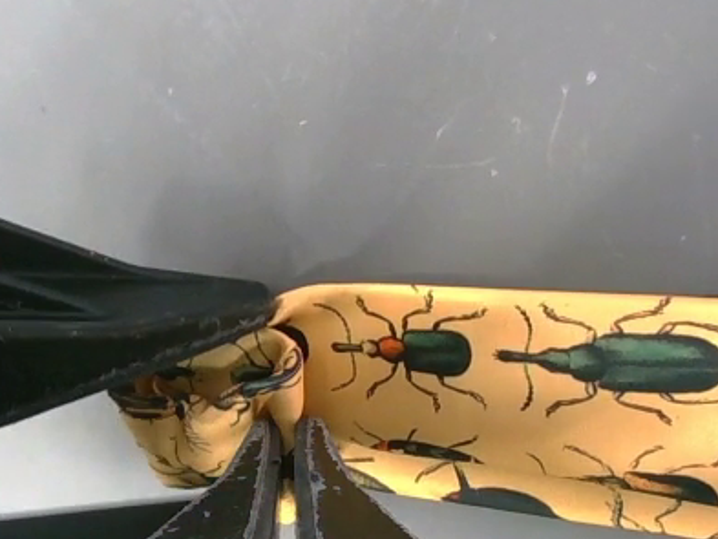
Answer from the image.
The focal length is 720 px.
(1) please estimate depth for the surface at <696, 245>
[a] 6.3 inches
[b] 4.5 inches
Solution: b
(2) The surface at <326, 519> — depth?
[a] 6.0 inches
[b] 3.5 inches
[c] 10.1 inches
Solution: b
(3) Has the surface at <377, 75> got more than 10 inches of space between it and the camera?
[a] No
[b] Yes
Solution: a
